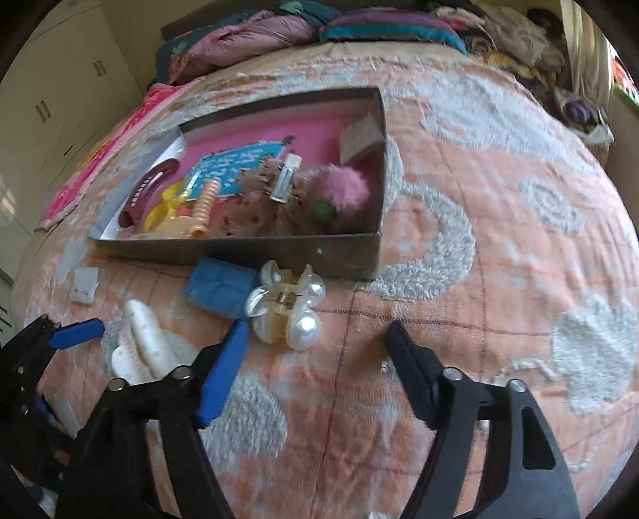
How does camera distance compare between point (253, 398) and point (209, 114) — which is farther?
point (209, 114)

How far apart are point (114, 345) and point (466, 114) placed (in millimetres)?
463

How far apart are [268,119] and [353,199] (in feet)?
0.750

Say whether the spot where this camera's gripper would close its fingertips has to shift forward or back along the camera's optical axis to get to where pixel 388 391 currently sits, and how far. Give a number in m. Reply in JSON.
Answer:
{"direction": "back", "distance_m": 0.023}

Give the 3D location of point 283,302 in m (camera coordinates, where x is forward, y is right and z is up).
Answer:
(0.122, -0.017, -0.020)

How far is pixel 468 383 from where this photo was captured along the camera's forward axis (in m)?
0.063

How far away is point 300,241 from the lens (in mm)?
116

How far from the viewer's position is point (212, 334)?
141mm

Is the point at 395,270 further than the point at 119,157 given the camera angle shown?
No

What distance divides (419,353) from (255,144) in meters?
0.258

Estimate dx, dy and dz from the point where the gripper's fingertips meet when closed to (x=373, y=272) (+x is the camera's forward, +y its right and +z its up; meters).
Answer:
(0.003, 0.030, 0.031)

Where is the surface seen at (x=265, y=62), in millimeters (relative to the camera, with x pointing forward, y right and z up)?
(668, -191, 739)

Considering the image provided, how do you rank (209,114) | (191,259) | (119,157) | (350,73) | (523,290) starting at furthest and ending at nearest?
(119,157) → (350,73) → (209,114) → (191,259) → (523,290)

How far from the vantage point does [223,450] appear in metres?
0.103

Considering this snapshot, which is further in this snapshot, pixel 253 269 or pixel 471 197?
pixel 471 197

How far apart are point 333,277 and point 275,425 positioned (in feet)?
0.298

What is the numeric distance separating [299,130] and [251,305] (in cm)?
21.6

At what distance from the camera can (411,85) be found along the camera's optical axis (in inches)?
12.26

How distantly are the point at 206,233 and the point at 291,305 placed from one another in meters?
0.101

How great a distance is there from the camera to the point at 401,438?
9.2 cm

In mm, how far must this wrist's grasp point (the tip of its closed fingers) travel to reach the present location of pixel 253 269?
49

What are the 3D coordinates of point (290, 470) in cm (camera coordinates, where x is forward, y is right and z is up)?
(9.3, -1.4, -10.8)

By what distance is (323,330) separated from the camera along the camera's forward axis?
0.427 feet

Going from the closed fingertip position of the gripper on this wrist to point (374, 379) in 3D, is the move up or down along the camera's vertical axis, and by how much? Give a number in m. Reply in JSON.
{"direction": "down", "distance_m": 0.022}

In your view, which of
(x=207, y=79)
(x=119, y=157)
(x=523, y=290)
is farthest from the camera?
(x=207, y=79)

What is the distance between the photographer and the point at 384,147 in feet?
0.479

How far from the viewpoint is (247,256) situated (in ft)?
0.437
